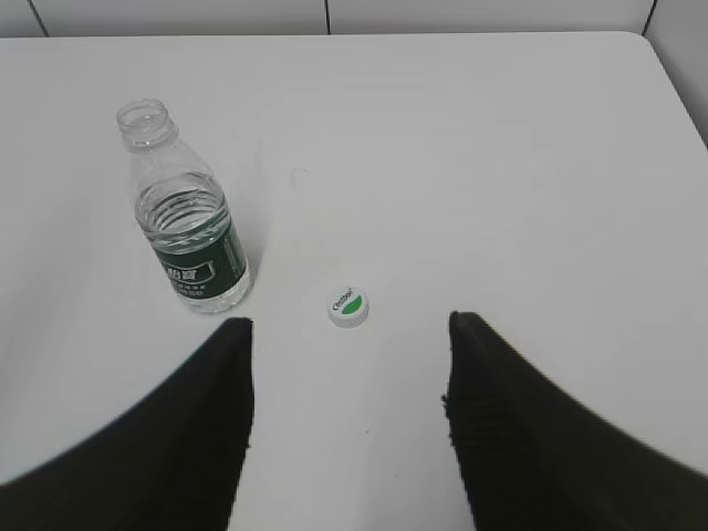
The lateral move that lines the hand up with the bottle at (x=178, y=199) is 105 millimeters to the left.
The white cap at (x=347, y=303) lies roughly 284 millimeters from the fingertips.
In camera coordinates, the bottle at (x=178, y=199) has a depth of 343 millimeters.
